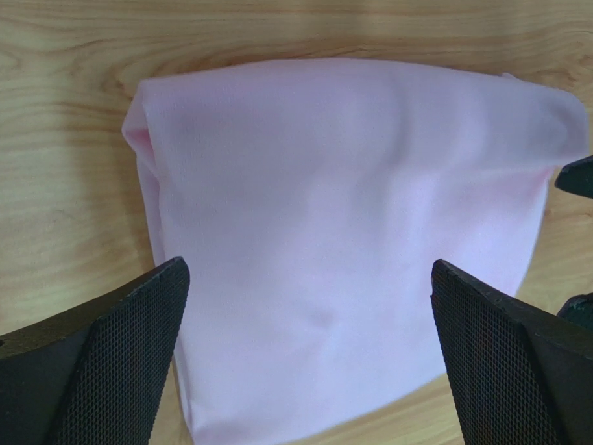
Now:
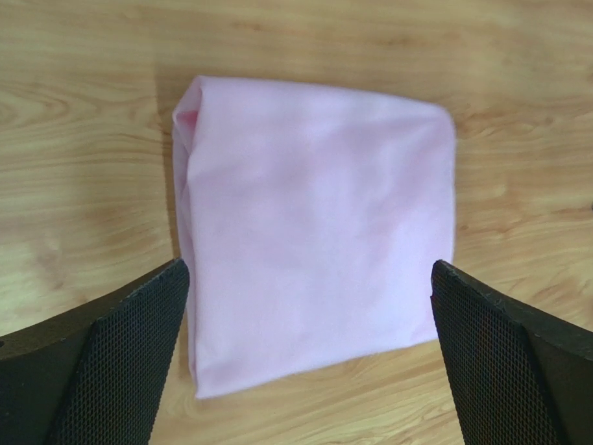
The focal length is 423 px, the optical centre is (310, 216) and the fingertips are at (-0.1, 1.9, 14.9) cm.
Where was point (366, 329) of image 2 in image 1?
[411, 368]
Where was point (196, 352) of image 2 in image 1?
[191, 410]
